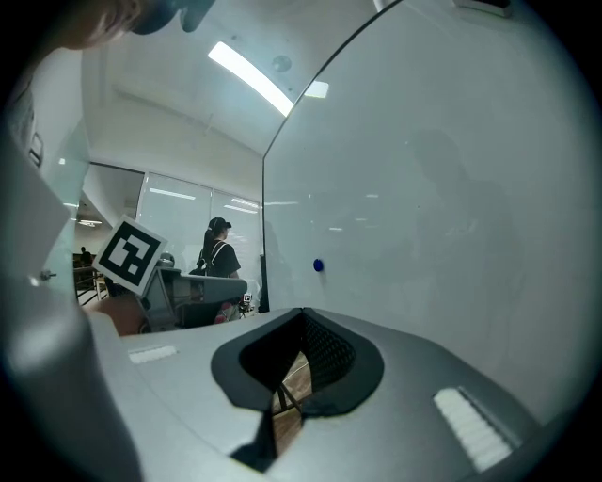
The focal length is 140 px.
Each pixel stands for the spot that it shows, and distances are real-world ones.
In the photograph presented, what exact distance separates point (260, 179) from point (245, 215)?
0.904 metres

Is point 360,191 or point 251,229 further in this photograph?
point 251,229

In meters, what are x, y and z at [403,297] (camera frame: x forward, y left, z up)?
(0.167, -0.141, -0.084)

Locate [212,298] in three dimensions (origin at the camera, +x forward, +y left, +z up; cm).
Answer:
(15.0, 11.2, -7.5)

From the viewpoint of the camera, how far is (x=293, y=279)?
0.444 metres

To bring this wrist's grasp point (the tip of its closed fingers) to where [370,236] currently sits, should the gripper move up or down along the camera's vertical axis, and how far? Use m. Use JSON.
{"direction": "up", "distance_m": 0.056}

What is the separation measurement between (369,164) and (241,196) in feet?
9.425

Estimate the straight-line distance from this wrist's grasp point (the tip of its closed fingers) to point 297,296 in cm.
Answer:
33.7

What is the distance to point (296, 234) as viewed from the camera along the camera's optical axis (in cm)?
42.4

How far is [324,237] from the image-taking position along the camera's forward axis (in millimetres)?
317

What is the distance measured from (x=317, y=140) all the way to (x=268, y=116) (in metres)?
2.483

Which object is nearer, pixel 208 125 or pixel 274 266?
pixel 274 266

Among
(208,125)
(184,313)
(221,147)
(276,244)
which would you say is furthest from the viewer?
(221,147)

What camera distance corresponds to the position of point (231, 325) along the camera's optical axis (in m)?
0.070

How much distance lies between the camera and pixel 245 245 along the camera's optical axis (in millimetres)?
2709

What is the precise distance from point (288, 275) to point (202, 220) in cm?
233.1

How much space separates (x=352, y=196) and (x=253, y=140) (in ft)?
10.238

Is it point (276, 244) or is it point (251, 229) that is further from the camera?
point (251, 229)

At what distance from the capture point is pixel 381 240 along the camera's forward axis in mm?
201

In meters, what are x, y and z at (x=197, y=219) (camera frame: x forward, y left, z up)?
(2.005, 1.745, 0.305)

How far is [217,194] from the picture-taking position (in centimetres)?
228.6

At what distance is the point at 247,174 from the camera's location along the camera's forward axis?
273.5 centimetres

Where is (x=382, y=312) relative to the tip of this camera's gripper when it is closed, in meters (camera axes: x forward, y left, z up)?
(0.087, -0.132, -0.063)

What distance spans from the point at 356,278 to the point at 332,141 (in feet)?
0.967

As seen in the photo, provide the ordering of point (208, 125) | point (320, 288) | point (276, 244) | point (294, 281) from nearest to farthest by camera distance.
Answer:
point (320, 288)
point (294, 281)
point (276, 244)
point (208, 125)

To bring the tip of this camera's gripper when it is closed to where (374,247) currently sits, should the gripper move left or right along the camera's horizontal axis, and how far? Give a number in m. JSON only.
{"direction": "right", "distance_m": 0.120}

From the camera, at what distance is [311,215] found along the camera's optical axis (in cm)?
35.8
